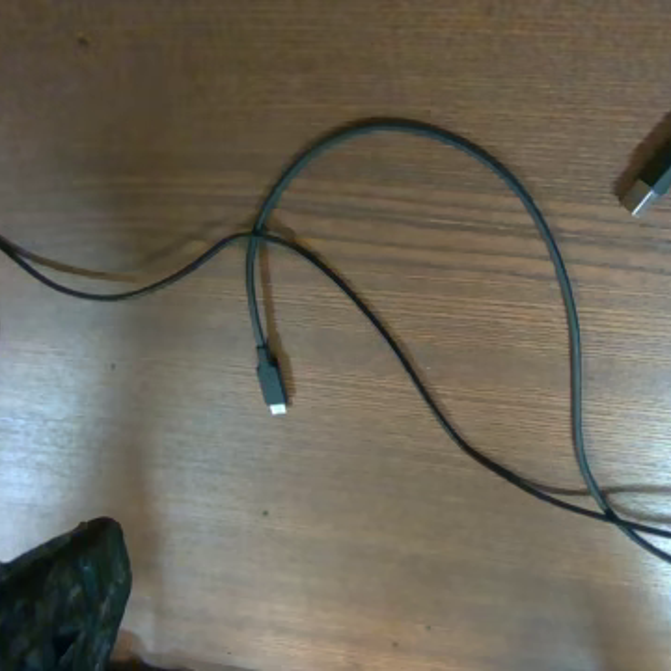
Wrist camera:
Operator: Is the small plug located at (x=267, y=362) leftward or rightward of the gripper?
Robot: left
Operator: Tell me whether the jaws would still fall short of the small plug located at (x=267, y=362) once pushed 5 inches along their axis. Answer yes or no.
Robot: yes
